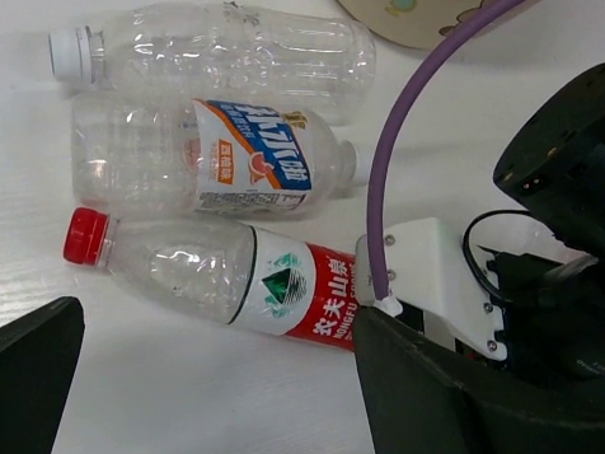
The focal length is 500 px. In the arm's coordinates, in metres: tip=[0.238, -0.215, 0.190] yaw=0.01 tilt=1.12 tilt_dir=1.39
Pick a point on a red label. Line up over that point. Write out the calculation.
Red label: pixel (327, 323)
Going straight down, the gripper lands at: (128, 337)
Offset right in the image ≈ 0.108 m
Offset up in the image ≈ 0.008 m
Image right, in the arm's axes = (cos(yaw), sin(yaw)) = (cos(0.01), sin(0.01)) = (1.000, 0.010)
Image up, in the arm's axes = (-sin(yaw), cos(yaw)) = (-0.010, 1.000)
Move = offset right × image right + offset up × image up = 0.108 × (1.000, 0.010) + 0.008 × (-0.010, 1.000) = (0.108, 0.009) m
Goal = tip + move = (0.238, -0.215) + (0.108, 0.009) = (0.346, -0.206) m
Length of the move = √(0.108² + 0.009²) = 0.108 m
Lined up already (within 0.02 m)? 0.108 ≥ 0.02, so no
